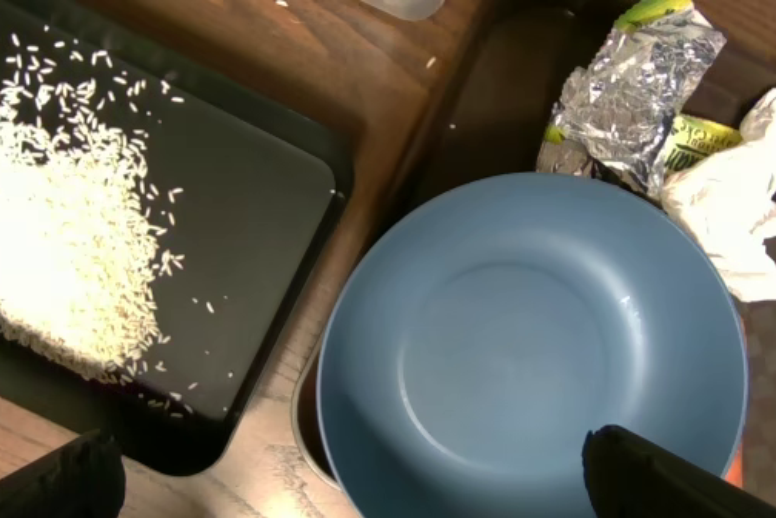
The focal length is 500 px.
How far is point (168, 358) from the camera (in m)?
0.280
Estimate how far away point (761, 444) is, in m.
0.284
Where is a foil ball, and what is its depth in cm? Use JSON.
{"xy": [624, 93], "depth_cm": 23.7}
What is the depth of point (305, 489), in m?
0.289
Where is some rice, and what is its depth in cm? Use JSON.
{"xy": [40, 232], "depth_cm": 27.4}
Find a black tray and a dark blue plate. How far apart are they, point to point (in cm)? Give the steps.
Black tray: pixel (271, 202), depth ≈ 27.4 cm
Dark blue plate: pixel (531, 339), depth ≈ 27.8 cm
Offset in the image plane ≈ 16.3 cm
Depth offset = 27.8 − 27.4 = 0.4 cm
Distance = √(offset in the image plane² + depth offset²) = √(16.3² + 0.4²) = 16.3 cm
